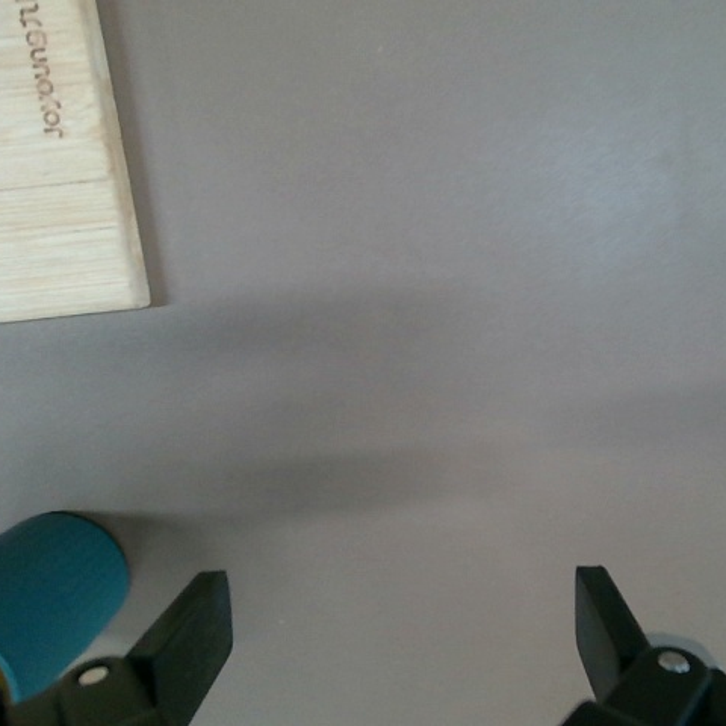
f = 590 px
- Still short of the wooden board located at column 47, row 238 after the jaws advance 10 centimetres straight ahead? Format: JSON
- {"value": true}
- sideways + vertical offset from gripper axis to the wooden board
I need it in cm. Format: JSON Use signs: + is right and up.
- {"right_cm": -18.3, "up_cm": 10.8}
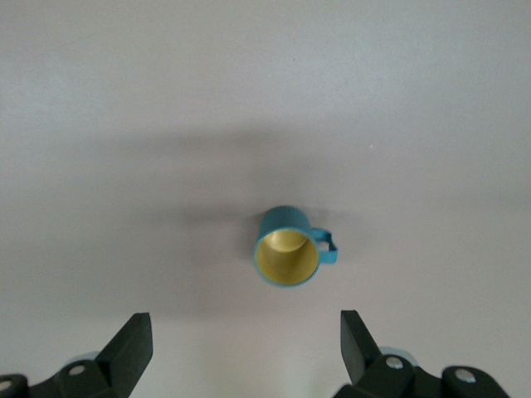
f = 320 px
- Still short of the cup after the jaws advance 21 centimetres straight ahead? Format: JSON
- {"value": true}
